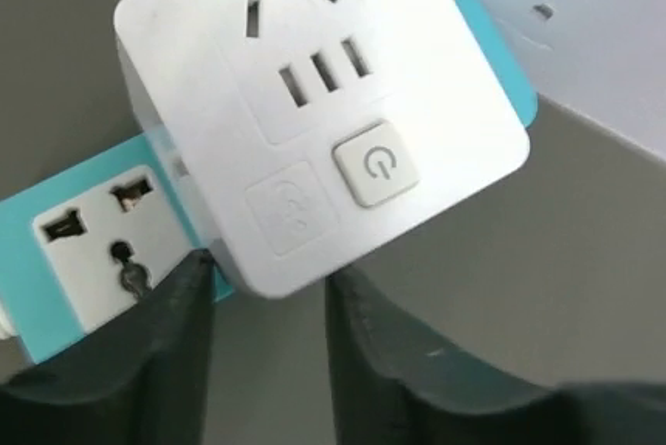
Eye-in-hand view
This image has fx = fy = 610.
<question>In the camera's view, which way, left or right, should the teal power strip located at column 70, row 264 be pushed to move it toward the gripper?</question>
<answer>right</answer>
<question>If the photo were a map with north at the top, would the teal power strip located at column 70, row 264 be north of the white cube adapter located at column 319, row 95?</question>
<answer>no</answer>
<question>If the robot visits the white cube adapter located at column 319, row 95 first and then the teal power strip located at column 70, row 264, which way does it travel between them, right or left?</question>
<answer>left</answer>
